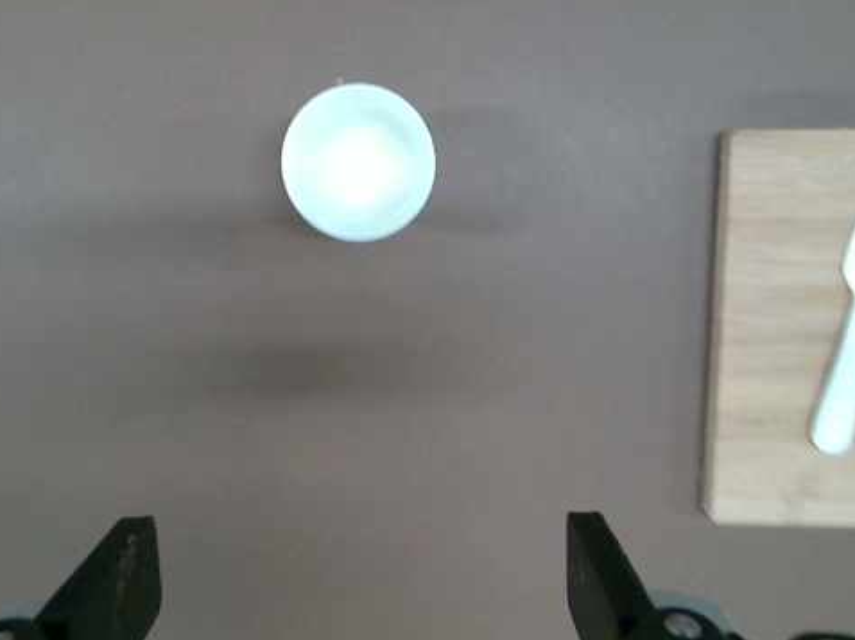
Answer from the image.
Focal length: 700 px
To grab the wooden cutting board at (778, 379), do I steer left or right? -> Right.
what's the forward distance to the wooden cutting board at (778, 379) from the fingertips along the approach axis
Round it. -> ~24 cm.
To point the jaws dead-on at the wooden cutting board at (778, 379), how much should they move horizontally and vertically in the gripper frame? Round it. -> 23 cm to the right / 3 cm down.
